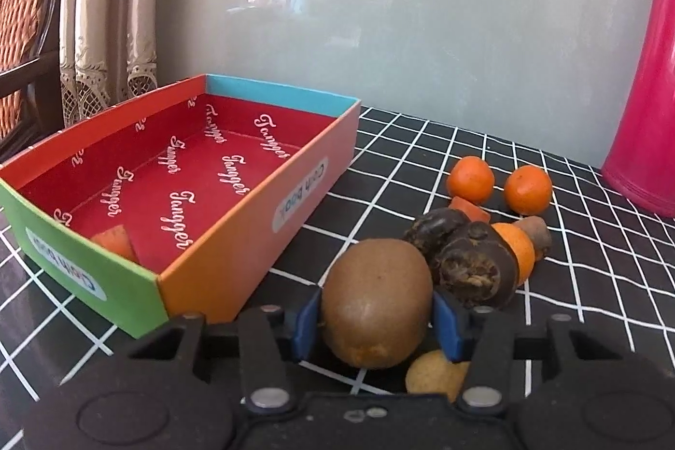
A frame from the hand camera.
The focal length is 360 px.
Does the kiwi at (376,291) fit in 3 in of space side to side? yep
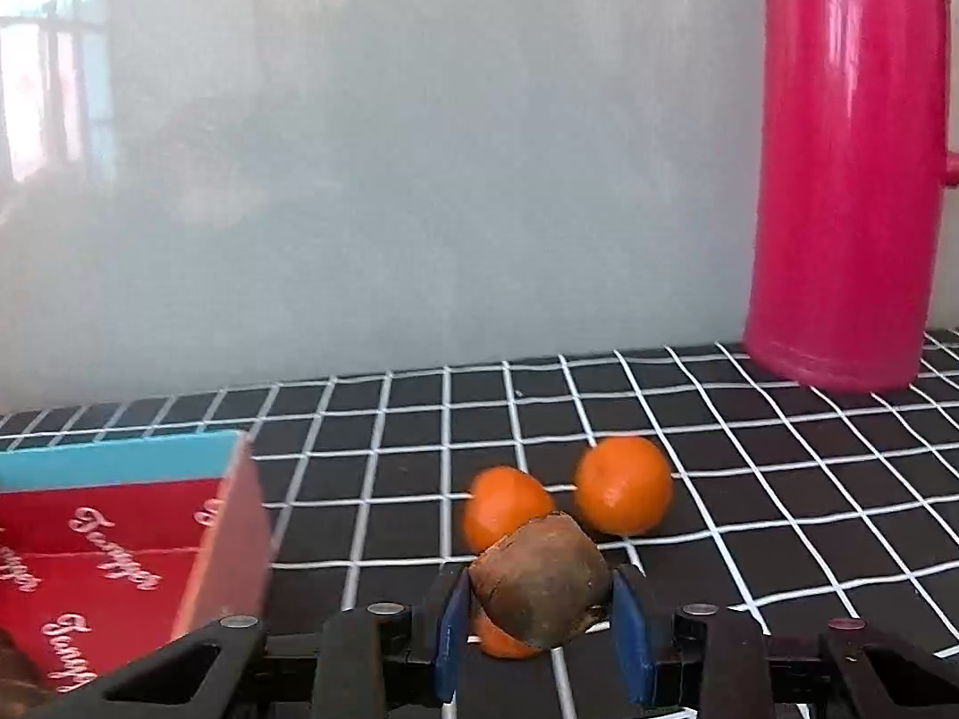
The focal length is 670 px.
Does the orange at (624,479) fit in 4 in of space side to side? yep
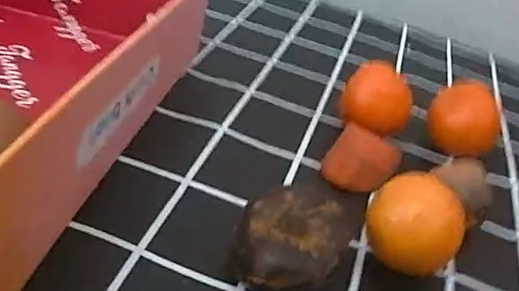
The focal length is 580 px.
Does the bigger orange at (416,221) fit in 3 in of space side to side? yep
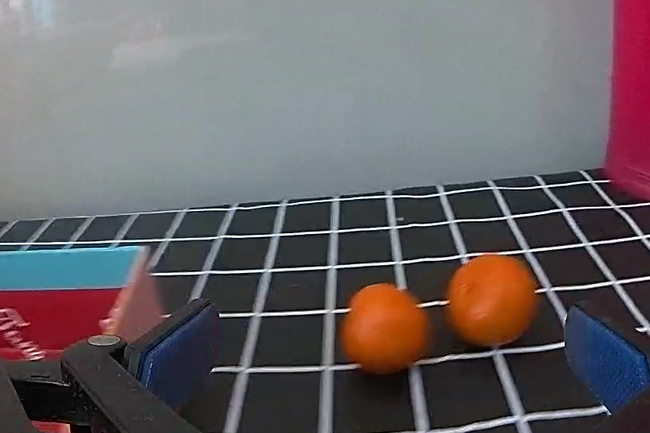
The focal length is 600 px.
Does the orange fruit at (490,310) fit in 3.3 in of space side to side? yep
